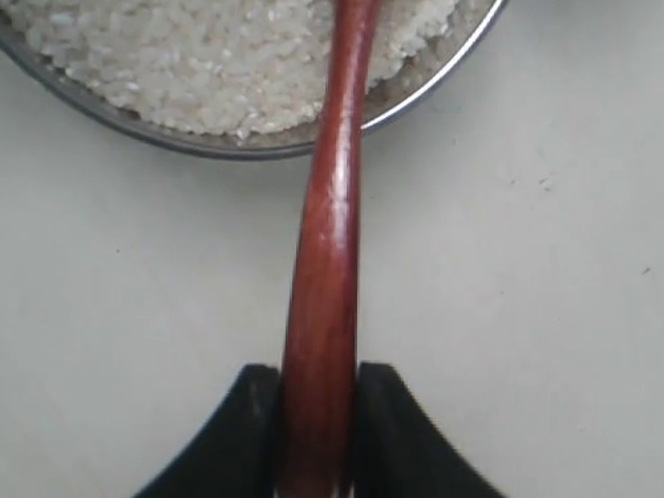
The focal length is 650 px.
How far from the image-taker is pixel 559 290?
29.4 centimetres

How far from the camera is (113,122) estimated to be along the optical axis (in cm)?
14.2

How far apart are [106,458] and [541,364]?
0.637 feet

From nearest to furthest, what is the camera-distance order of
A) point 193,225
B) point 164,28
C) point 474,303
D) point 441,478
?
point 441,478, point 164,28, point 193,225, point 474,303

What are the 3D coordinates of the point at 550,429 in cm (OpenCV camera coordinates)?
(10.8, 8.9, 33.0)

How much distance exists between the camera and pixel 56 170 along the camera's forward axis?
202mm

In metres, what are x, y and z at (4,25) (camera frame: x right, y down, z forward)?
(-0.067, -0.046, 0.134)

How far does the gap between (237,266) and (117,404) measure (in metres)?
0.07

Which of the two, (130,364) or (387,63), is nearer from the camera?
(387,63)

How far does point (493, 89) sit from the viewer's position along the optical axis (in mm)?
242

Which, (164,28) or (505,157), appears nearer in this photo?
(164,28)

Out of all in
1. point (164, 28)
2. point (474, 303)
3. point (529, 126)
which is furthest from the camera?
point (474, 303)

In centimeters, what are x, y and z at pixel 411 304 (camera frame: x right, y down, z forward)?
(3.3, 2.3, 27.0)

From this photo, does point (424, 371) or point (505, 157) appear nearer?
point (505, 157)

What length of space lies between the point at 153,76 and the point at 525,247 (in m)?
0.18

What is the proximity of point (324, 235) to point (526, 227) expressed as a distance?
7.18 inches

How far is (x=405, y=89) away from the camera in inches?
6.54

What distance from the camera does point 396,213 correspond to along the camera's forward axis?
0.25 meters

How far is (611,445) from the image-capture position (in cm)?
35.2

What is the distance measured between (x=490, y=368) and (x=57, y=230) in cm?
19.3

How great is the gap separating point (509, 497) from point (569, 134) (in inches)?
7.46

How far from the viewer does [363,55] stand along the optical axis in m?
0.12

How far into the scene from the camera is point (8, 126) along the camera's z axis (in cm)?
19.3
